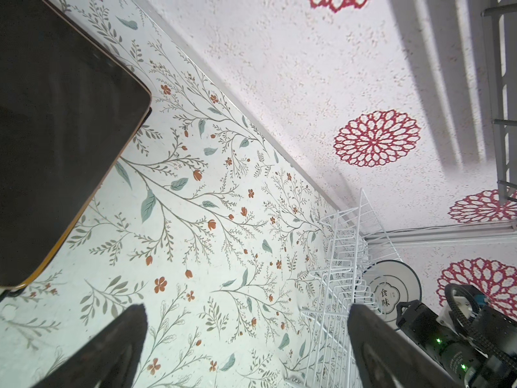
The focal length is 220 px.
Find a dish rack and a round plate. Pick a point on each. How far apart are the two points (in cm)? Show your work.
Dish rack: pixel (329, 348), depth ≈ 49.4 cm
Round plate: pixel (392, 279), depth ≈ 57.7 cm
Difference in the image plane ≈ 22.9 cm
Depth difference = 57.7 − 49.4 = 8.3 cm
Distance = √(difference in the image plane² + depth difference²) = √(22.9² + 8.3²) = 24.4 cm
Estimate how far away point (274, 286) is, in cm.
40.6
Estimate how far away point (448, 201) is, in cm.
61.0
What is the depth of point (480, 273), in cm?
62.6
